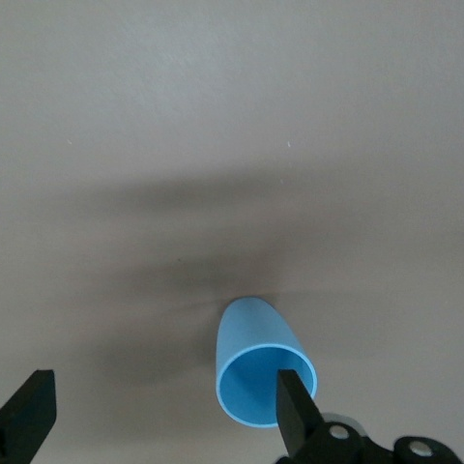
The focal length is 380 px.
Input: Find the depth of the blue cup at x=259, y=345. Report lengths in centimetres. Digits only.
Output: 26.9
Input: Which way should the end effector shift to line up with the blue cup at x=259, y=345, left or right?
Output: right
